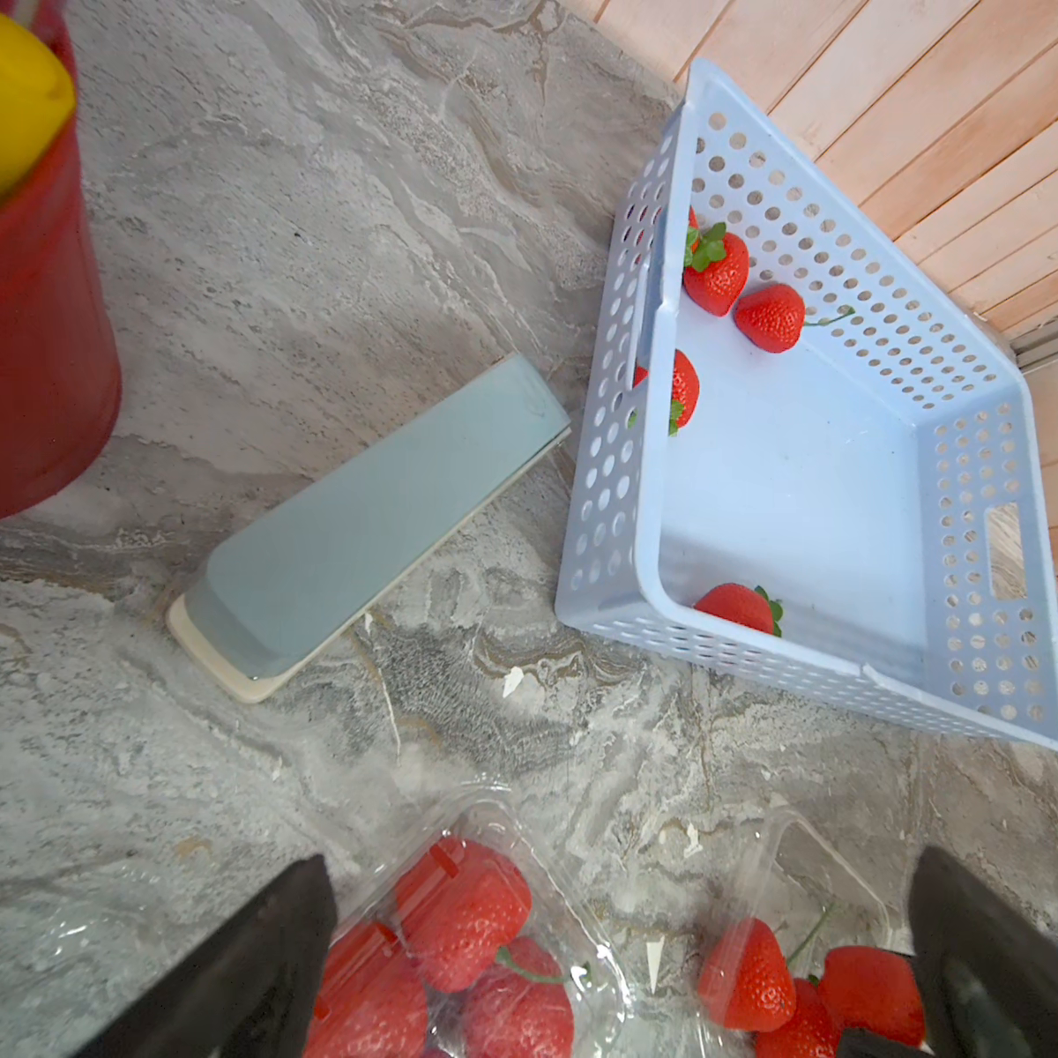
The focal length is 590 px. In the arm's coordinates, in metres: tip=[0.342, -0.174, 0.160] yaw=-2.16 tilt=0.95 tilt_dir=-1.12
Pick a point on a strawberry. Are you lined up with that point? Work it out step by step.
Strawberry: at (465, 901)
Where the gripper would land if it went straight down: (378, 805)
Gap right in the image ≈ 0.020 m
Gap up in the image ≈ -0.025 m
Image right, in the arm's axes = (cos(yaw), sin(yaw)) = (cos(-2.16), sin(-2.16)) = (-0.556, -0.831)
Image up, in the arm's axes = (-sin(yaw), cos(yaw)) = (0.831, -0.556)
Move = gap right · image right + gap up · image up = 0.020 · (-0.556, -0.831) + (-0.025) · (0.831, -0.556) = (-0.032, -0.003) m
New position = tip + move = (0.342, -0.174) + (-0.032, -0.003) = (0.310, -0.177) m
Length of the move = √((-0.032)² + (-0.003)²) = 0.032 m
Lined up (within 0.02 m)? 0.032 ≥ 0.02, so no
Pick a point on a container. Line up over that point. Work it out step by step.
Container: at (847, 487)
Where the gripper would land if it went straight down: (378, 805)
Gap right in the image ≈ 0.291 m
Gap up in the image ≈ 0.180 m
Image right, in the arm's axes = (cos(yaw), sin(yaw)) = (cos(-2.16), sin(-2.16)) = (-0.556, -0.831)
Image up, in the arm's axes = (-sin(yaw), cos(yaw)) = (0.831, -0.556)
Move = gap right · image right + gap up · image up = 0.291 · (-0.556, -0.831) + 0.180 · (0.831, -0.556) = (-0.012, -0.342) m
New position = tip + move = (0.342, -0.174) + (-0.012, -0.342) = (0.330, -0.516) m
Length of the move = √((-0.012)² + (-0.342)²) = 0.342 m
Already lined up (within 0.02 m)? 0.342 ≥ 0.02, so no
